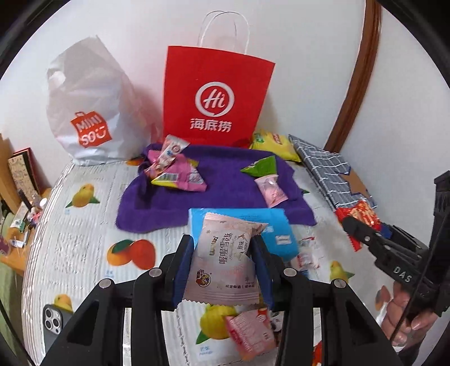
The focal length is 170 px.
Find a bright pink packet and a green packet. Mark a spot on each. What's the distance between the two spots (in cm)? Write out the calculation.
Bright pink packet: at (274, 196), depth ≈ 34.4 cm
Green packet: at (264, 167), depth ≈ 37.4 cm
Offset in the image plane ≈ 6.6 cm
Depth offset = 37.4 - 34.4 = 3.0 cm
Distance = sqrt(offset in the image plane^2 + depth offset^2) = sqrt(6.6^2 + 3.0^2) = 7.2 cm
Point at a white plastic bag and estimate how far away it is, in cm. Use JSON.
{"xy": [96, 120], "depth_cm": 26.1}
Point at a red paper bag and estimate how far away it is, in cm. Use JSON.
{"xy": [214, 90], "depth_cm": 32.0}
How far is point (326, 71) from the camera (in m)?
0.41
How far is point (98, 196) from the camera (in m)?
0.29
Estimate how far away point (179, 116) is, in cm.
35.3
